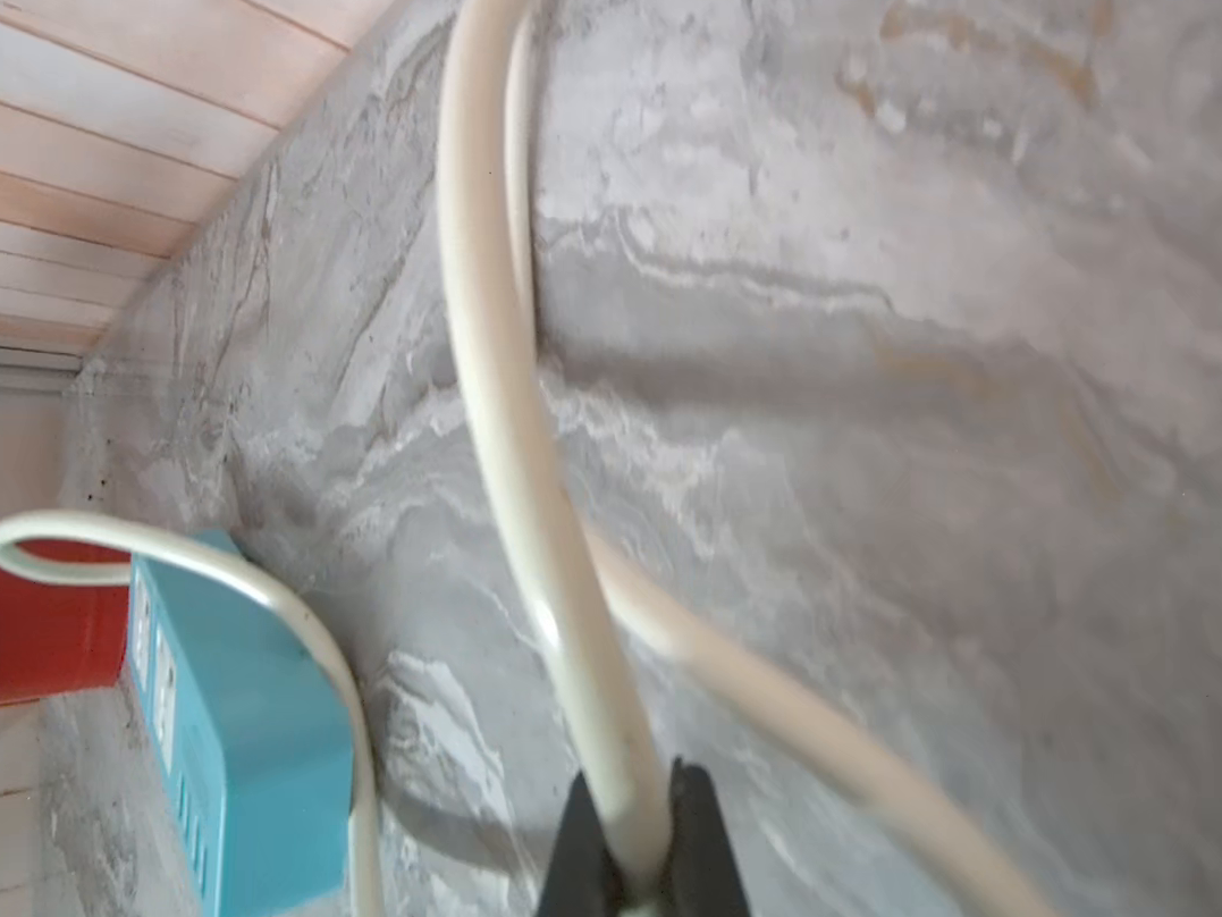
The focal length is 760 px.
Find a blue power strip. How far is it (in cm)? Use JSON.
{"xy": [251, 737], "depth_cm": 19.1}
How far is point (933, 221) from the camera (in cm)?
11.3
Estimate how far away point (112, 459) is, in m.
0.505
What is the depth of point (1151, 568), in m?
0.090
